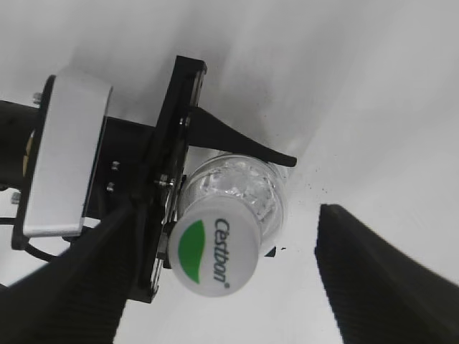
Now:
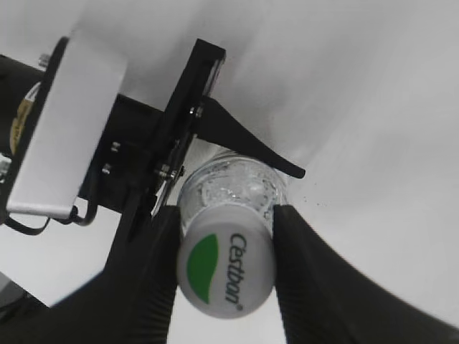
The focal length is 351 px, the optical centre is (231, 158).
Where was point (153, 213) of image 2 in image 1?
[163, 222]
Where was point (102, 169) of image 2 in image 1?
[107, 188]
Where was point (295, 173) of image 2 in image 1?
[286, 162]
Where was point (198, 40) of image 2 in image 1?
[177, 57]
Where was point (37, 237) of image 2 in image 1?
hidden
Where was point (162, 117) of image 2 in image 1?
[154, 132]
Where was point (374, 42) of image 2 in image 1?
[346, 28]
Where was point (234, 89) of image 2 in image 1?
[222, 95]
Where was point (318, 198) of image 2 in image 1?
[320, 185]
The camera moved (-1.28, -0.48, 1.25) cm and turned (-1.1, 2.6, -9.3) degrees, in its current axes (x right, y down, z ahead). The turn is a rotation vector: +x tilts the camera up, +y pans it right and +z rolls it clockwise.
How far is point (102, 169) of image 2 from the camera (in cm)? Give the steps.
Same point in image 1: (107, 188)
Lens distortion: small
With the camera's turn undone = (107, 188) rotated by (1.1, -2.6, 9.3) degrees = (86, 160)
Shift in x = 86 - 102 = -16 px
Pixels from centre = 86 - 231 = -145 px
Depth = (focal length * move right - pixels from centre * move ahead) / shift = (351 * (-1.28) - (-145) * 1.25) / (-16) = (-449.28 - (-181.25)) / (-16) = -268.03 / (-16) = 16.8 cm
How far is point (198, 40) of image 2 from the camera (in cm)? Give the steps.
Same point in image 1: (177, 57)
Lens distortion: small
With the camera's turn undone = (177, 57) rotated by (1.1, -2.6, 9.3) degrees = (178, 40)
Shift in x = 178 - 198 = -20 px
Pixels from centre = 178 - 231 = -53 px
Depth = (focal length * move right - pixels from centre * move ahead) / shift = (351 * (-1.28) - (-53) * 1.25) / (-20) = (-449.28 - (-66.25)) / (-20) = -383.03 / (-20) = 19.2 cm
